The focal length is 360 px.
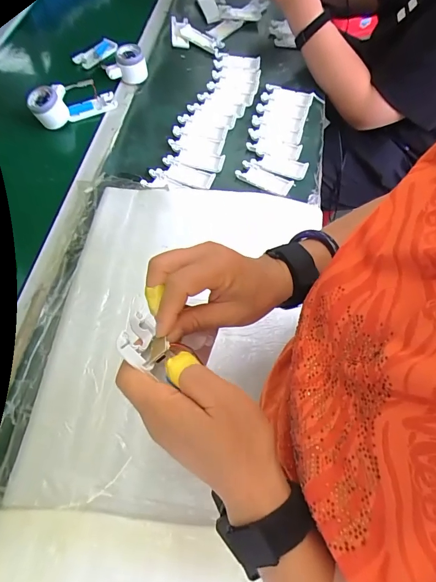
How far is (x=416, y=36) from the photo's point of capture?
741 mm

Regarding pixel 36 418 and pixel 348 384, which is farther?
pixel 36 418

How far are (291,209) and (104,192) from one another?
33.4 cm

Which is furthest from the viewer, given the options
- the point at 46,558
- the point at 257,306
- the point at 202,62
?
the point at 202,62

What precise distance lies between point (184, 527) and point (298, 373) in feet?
0.95

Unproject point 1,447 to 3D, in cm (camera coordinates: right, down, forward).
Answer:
(-27.5, 19.9, 46.3)

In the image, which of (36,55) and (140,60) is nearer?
(140,60)

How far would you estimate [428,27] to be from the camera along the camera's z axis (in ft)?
2.39

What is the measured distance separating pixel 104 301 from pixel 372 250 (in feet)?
1.34

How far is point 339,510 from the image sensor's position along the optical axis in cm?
19.5

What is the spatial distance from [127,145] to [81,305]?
33.3 centimetres

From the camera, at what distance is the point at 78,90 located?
719 millimetres

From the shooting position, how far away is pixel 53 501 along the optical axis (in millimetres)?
431

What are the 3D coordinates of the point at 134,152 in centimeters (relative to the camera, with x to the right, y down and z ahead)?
(-15.6, -25.8, 68.0)

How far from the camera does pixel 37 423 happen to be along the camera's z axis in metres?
0.47

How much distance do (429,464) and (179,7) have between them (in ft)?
3.49

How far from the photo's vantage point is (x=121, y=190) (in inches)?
25.52

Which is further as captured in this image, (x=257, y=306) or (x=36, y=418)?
(x=36, y=418)

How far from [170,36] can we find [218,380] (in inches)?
35.04

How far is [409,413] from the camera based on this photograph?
0.596 feet

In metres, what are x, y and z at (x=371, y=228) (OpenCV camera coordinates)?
(0.105, -0.042, 0.248)

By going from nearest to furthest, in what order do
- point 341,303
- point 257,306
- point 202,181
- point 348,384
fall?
point 348,384
point 341,303
point 257,306
point 202,181

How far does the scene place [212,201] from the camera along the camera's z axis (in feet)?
2.10
